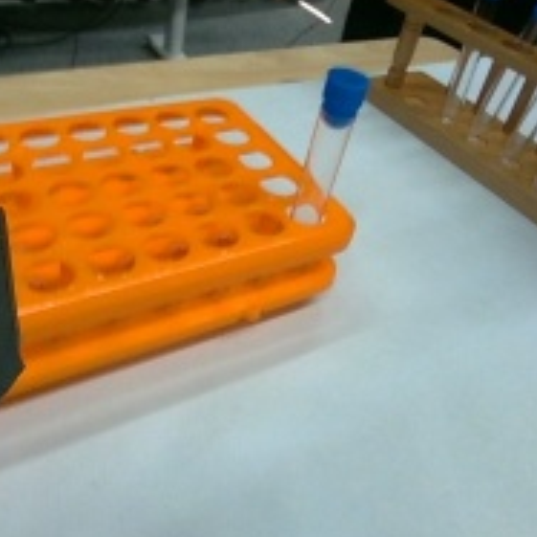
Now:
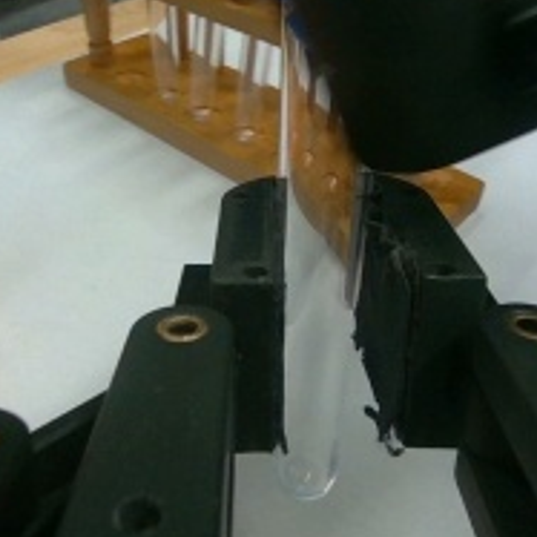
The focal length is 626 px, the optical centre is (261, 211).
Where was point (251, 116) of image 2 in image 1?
[511, 150]
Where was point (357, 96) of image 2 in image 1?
moved
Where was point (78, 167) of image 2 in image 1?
[379, 154]
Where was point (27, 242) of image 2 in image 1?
[355, 193]
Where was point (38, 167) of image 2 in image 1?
[351, 147]
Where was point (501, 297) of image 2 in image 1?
out of view
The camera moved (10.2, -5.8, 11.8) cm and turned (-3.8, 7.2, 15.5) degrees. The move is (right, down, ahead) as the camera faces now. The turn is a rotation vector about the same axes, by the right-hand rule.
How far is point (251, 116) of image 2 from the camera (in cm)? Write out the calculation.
Match in image 1: (511, 150)
Lens distortion: small
Corrected for the turn = (511, 150) rotated by (3.8, -7.2, -15.5) degrees = (397, 59)
Disparity in x = 397 - 251 = 146 px
Pixels from centre = 397 - 261 = 136 px
Depth = (focal length * move right - pixels from centre * move ahead) / disparity = (626 * 10.2 - 136 * 11.8) / 146 = (6385.2 - 1604.8) / 146 = 4780.4 / 146 = 32.7 cm
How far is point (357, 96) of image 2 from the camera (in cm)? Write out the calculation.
Match in image 1: it moved, so can't triangulate
Estimated depth ≈ 6.6 cm
